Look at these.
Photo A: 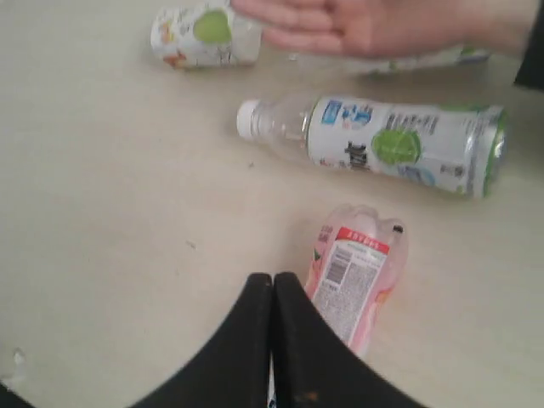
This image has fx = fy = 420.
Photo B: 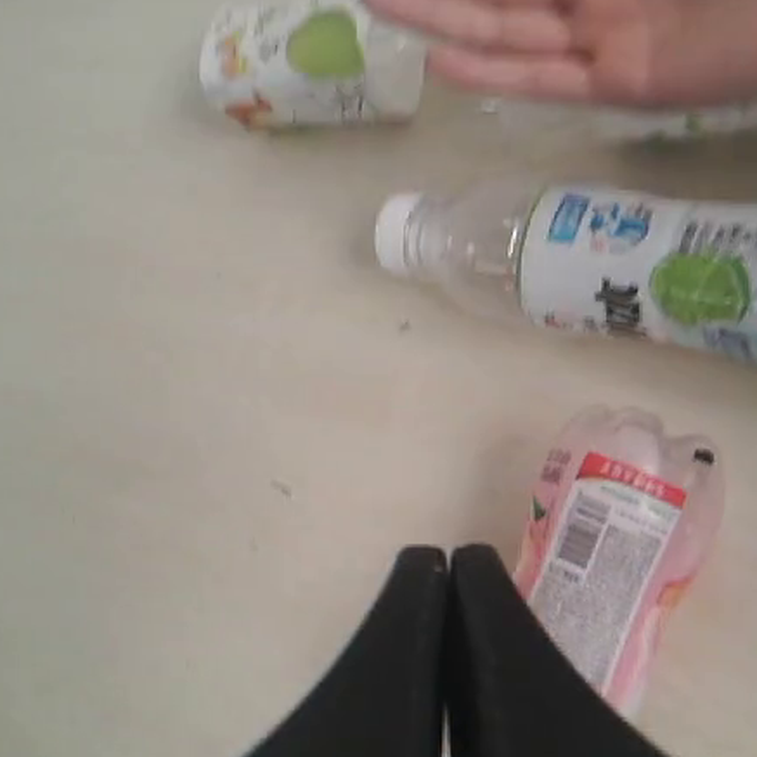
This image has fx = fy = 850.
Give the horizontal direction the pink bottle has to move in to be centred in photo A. left
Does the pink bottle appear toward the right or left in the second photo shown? right
